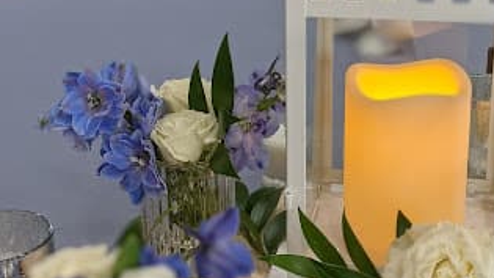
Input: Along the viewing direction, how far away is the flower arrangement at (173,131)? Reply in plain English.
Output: Somewhere near 894 millimeters.
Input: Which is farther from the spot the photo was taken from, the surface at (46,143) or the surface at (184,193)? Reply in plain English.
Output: Looks like the surface at (46,143).
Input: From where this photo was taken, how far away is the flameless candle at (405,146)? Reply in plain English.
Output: Close to 853 millimeters.
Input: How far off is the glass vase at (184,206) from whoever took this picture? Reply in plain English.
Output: Somewhere near 923 millimeters.
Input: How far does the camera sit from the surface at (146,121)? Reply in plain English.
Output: It's about 889 millimeters away.
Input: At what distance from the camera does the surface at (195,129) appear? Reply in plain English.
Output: That's 896 millimeters.
